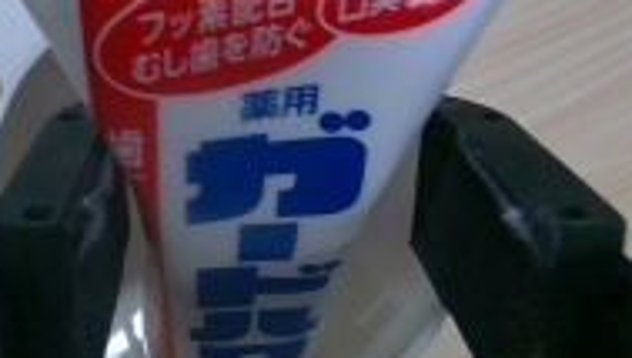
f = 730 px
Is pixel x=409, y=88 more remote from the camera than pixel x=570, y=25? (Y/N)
N

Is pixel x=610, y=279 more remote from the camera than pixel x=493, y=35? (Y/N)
N

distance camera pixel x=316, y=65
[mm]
68 mm

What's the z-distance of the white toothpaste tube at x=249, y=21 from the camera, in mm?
63 mm

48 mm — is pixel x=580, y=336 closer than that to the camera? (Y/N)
N

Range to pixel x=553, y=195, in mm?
81 mm

